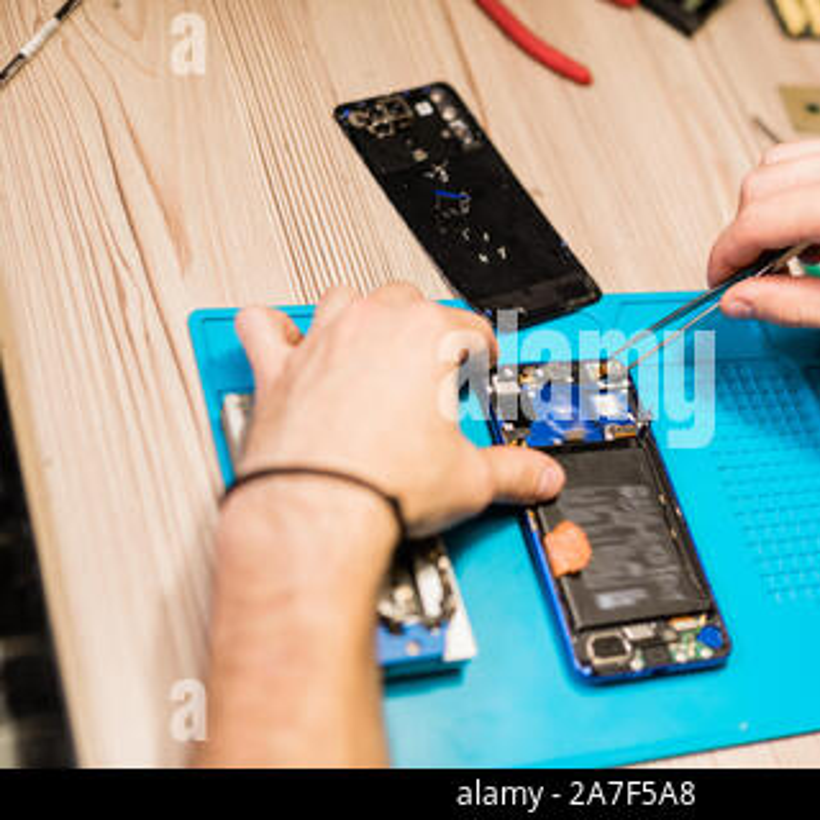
The distance from the camera to the point at column 416, row 380 is 562 mm.
The smartphone battery near column 623, row 539 lies at a distance from the blue circuit component near column 577, row 413 of about 65 mm.
The smartphone battery is at a depth of 611 mm.
